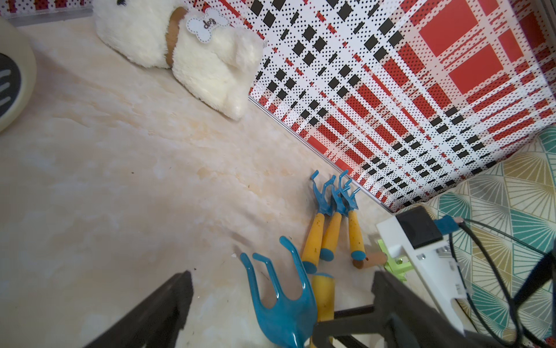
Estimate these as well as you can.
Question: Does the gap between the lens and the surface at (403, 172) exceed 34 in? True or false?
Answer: False

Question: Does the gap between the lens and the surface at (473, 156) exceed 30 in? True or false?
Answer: False

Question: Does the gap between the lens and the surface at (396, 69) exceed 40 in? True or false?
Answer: False

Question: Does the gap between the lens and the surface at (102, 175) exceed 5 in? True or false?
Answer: True

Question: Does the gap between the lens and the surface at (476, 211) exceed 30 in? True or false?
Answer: False

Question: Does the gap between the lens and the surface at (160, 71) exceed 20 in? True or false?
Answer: False

